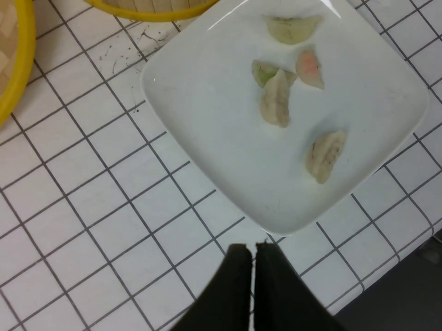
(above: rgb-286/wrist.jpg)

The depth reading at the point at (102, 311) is 39 centimeters.
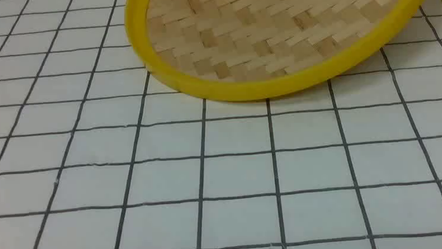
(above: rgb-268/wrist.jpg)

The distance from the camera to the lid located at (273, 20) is 46 centimeters.
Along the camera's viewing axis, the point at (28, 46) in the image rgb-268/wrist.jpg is 49 centimeters out.
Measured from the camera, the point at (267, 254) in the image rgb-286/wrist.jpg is 11 centimeters away.
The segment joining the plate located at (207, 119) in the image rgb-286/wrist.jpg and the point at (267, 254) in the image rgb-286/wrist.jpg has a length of 33 centimeters.
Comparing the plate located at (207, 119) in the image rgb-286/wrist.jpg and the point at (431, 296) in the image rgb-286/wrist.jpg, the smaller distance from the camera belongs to the plate located at (207, 119) in the image rgb-286/wrist.jpg.
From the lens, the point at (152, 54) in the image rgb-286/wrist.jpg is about 44 centimeters away.
